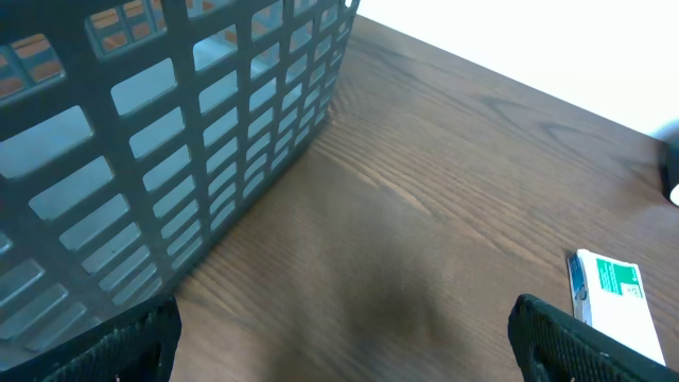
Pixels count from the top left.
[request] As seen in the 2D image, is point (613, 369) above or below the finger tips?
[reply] below
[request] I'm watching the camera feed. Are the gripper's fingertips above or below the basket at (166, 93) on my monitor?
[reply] below
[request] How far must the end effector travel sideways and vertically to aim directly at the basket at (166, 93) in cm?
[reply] 6.7 to the left and 4.8 up
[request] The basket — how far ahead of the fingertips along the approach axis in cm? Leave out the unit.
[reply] 6.4
